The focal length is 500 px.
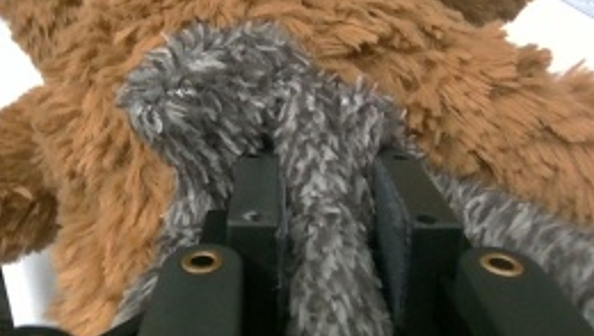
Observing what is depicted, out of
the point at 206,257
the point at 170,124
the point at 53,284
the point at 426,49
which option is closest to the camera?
the point at 206,257

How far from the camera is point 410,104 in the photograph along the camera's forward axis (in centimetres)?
10.7

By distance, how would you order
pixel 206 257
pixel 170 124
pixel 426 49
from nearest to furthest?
pixel 206 257, pixel 170 124, pixel 426 49

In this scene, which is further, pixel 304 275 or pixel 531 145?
pixel 531 145

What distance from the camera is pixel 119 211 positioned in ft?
0.36

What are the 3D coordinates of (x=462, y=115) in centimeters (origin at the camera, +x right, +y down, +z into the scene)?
(3.4, -1.1, 10.4)

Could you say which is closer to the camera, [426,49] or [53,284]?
[426,49]

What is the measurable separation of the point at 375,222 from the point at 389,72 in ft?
0.12

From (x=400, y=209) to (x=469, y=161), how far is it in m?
0.03

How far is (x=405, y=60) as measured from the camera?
0.11m

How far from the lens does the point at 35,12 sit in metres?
0.19

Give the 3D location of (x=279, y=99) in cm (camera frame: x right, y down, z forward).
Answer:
(-0.3, -1.3, 9.6)

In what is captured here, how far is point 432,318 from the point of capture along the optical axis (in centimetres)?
7.5

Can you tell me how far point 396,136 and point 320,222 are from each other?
0.092ft

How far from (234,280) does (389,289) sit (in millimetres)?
27

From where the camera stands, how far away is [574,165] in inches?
3.86

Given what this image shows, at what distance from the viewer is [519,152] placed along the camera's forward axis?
100mm

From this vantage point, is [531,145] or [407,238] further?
[531,145]

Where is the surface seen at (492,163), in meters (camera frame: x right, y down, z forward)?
(0.038, -0.001, 0.100)

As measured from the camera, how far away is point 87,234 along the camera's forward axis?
11.9 centimetres

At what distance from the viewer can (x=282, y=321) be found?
7.5 centimetres

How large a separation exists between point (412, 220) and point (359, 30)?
5.3cm

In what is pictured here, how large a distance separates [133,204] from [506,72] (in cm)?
8.6
